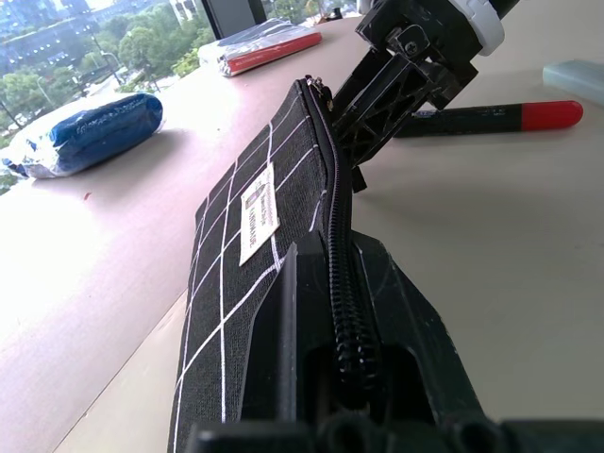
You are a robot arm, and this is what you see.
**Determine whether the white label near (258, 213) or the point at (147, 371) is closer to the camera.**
the white label near (258, 213)

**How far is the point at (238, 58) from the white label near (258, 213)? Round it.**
~51cm

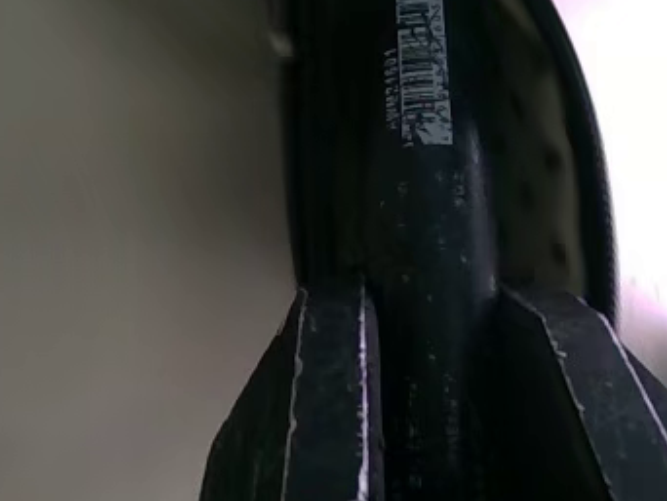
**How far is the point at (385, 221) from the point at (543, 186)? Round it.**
~3cm

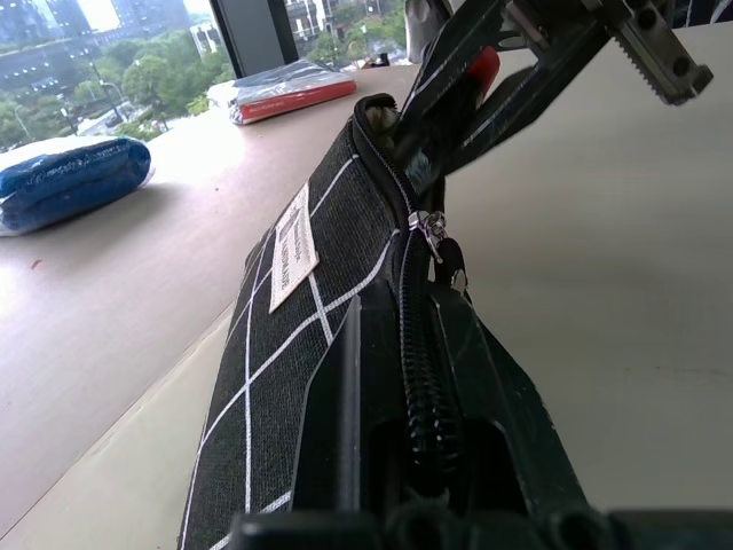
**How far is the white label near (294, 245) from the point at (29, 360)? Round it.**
~20cm

